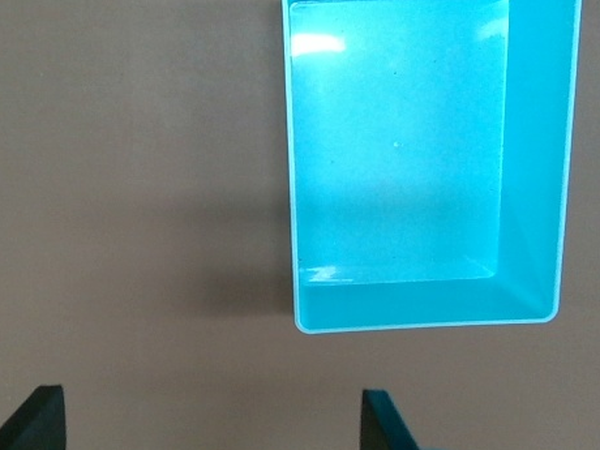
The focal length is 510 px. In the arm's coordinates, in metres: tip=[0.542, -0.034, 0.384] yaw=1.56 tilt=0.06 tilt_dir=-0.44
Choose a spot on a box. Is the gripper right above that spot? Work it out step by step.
Box: at (541, 137)
Going straight down, the gripper lands at: (246, 213)
Gap right in the picture ≈ 0.272 m
Gap up in the picture ≈ 0.079 m
Picture right, in the arm's axes = (cos(yaw), sin(yaw)) = (cos(1.56), sin(1.56)) = (0.011, 1.000)
Picture up, in the arm's axes = (-sin(yaw), cos(yaw)) = (-1.000, 0.011)
Move = gap right × picture right + gap up × picture up = 0.272 × (0.011, 1.000) + 0.079 × (-1.000, 0.011) = (-0.076, 0.273) m
Goal = tip + move = (0.542, -0.034) + (-0.076, 0.273) = (0.466, 0.239) m
Length of the move = √((-0.076)² + 0.273²) = 0.283 m
Lined up (within 0.02 m)? 0.283 ≥ 0.02, so no
